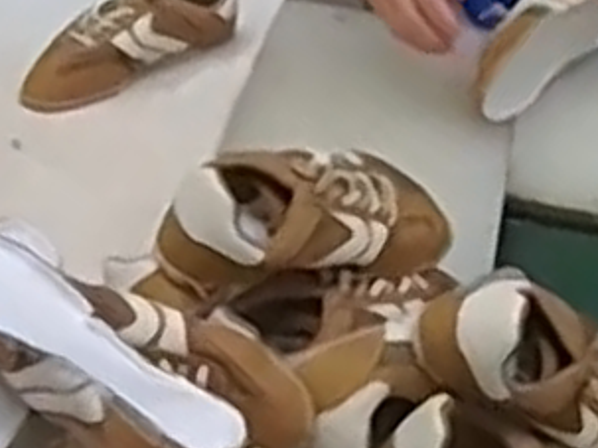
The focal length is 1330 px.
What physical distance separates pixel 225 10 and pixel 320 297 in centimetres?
44.5

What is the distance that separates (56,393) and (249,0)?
0.689m

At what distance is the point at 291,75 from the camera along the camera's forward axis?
118.8cm

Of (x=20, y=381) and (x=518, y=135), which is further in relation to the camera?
(x=518, y=135)

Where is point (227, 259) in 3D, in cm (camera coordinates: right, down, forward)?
(-4.6, 2.3, 86.1)

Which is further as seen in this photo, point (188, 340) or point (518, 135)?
point (518, 135)

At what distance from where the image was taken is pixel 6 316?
0.776 metres

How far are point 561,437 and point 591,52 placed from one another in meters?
0.545

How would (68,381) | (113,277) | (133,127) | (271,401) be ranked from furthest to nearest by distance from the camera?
1. (133,127)
2. (113,277)
3. (271,401)
4. (68,381)

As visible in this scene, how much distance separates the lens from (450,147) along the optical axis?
114.5 centimetres

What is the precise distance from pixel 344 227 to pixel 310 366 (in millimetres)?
106

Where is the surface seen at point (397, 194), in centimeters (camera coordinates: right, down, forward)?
(7.0, -2.1, 95.6)

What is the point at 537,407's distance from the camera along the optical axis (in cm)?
83.4

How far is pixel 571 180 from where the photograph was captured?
1.178 metres

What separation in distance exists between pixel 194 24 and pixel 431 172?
0.952ft

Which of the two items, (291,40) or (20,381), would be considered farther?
(291,40)

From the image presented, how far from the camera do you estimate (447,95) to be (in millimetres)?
1208

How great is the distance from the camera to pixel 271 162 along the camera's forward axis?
0.902 m

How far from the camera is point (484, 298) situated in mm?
819

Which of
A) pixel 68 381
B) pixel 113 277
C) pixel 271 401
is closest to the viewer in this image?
pixel 68 381

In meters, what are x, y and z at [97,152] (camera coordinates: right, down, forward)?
(-0.173, -0.061, 1.147)

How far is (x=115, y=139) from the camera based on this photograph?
116.3 cm

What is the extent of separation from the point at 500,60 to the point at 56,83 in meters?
0.390
